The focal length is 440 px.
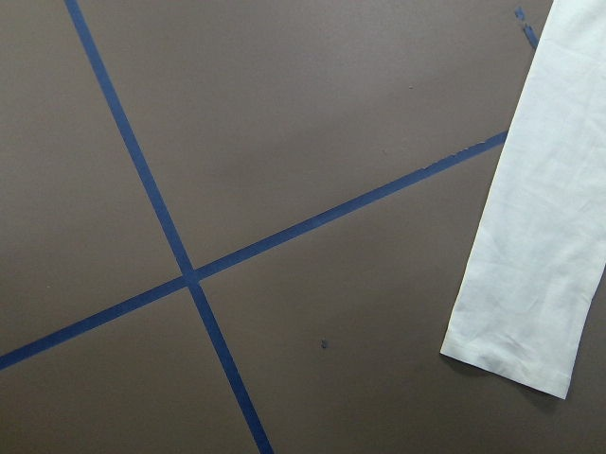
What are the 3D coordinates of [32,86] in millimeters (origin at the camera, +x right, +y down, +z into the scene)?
(-234, -124, 380)

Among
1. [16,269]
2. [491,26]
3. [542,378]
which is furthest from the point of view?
[491,26]

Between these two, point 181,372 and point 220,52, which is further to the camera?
point 220,52

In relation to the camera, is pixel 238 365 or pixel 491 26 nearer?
pixel 238 365

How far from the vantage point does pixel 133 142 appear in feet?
1.25

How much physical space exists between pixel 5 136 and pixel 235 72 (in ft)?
0.67

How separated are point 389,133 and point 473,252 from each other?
13.3cm

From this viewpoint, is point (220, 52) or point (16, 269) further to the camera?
point (220, 52)

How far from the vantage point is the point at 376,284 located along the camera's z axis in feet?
1.28

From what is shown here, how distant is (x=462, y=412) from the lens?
38.1 cm

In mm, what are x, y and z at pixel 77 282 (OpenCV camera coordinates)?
(-186, 43, 361)

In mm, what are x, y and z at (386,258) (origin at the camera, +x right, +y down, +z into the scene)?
(74, 26, 393)

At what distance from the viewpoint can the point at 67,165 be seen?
1.225 ft

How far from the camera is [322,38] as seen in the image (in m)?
0.42

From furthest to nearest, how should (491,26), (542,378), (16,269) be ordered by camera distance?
(491,26), (542,378), (16,269)

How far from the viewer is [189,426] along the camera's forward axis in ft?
1.17

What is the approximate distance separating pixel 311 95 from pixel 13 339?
324 millimetres

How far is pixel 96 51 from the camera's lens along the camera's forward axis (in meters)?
0.39

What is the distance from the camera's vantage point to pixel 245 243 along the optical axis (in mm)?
381

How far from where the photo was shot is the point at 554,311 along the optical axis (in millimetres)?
401

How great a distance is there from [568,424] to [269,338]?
0.28 m

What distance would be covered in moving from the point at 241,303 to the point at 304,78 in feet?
0.70
